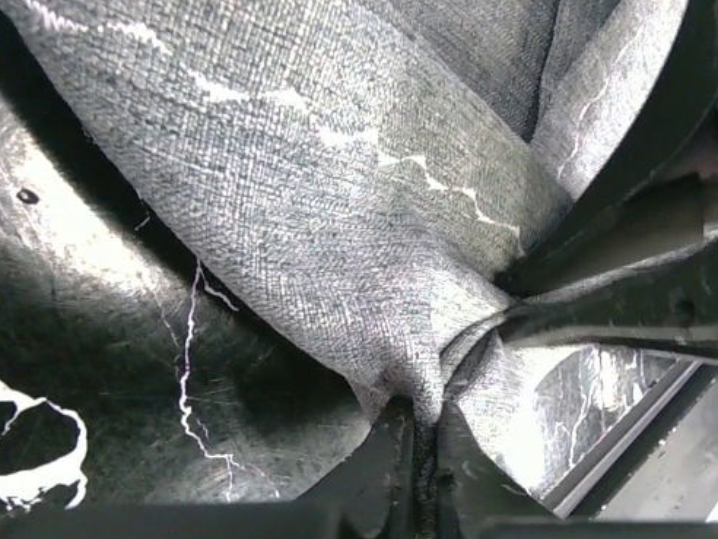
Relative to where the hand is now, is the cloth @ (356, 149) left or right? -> left
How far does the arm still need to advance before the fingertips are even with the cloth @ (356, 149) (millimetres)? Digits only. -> 37
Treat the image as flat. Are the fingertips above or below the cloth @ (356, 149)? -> below
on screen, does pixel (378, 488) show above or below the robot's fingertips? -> below
